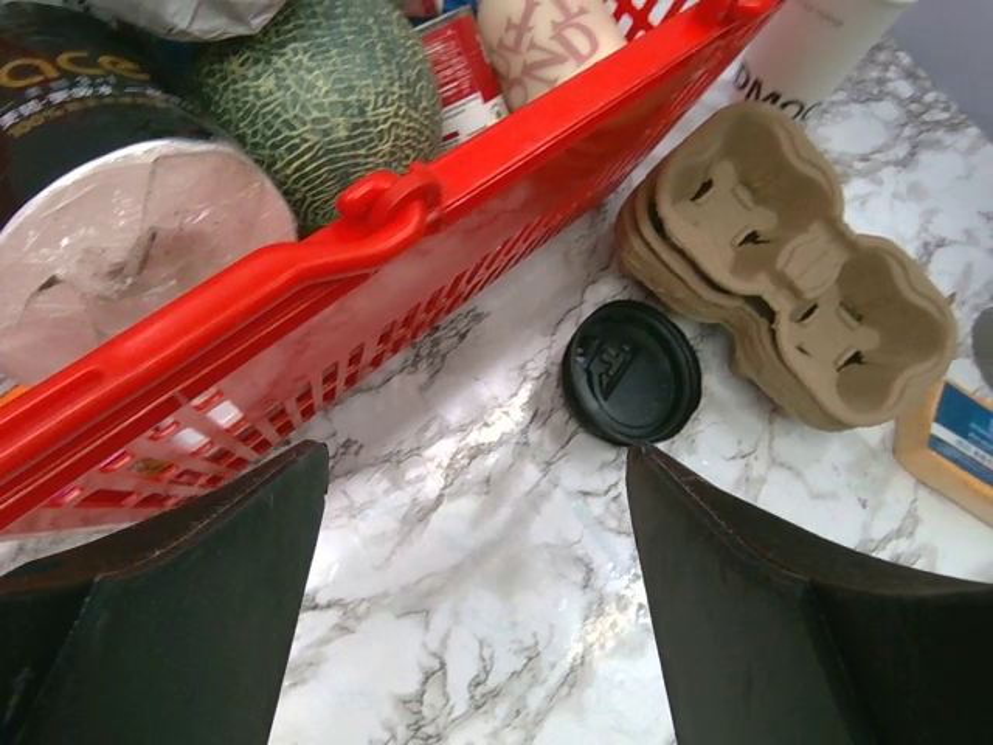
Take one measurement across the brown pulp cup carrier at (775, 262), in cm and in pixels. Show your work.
Real size: about 21.8 cm
Endpoints: (668, 155), (916, 403)
Size in pixels = sqrt((916 - 668)^2 + (403 - 155)^2) = 351 px
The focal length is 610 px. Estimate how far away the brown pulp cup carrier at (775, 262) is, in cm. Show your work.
Depth = focal length * real size / size in pixels = 610 * 21.8 / 351 = 37.9 cm
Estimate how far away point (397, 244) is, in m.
0.142
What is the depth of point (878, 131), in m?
0.572
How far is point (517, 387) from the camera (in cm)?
40.3
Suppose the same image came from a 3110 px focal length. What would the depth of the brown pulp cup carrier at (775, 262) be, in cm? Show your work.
Depth = focal length * real size / size in pixels = 3110 * 21.8 / 351 = 193.2 cm
